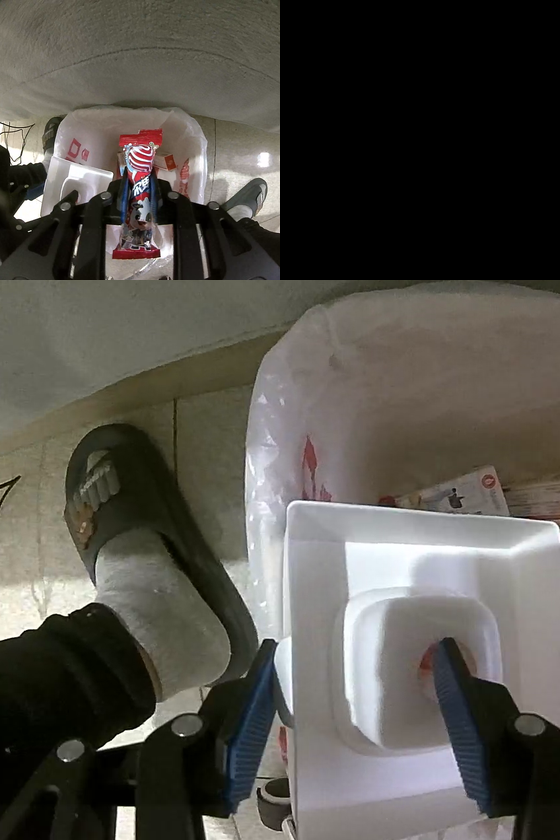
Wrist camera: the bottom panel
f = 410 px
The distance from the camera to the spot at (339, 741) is 4.4 in.
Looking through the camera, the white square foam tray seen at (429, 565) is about 5.2 in away.
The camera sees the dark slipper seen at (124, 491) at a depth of 12.6 in.
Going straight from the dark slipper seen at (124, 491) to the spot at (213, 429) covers 4.2 in.
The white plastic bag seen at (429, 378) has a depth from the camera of 6.5 in.
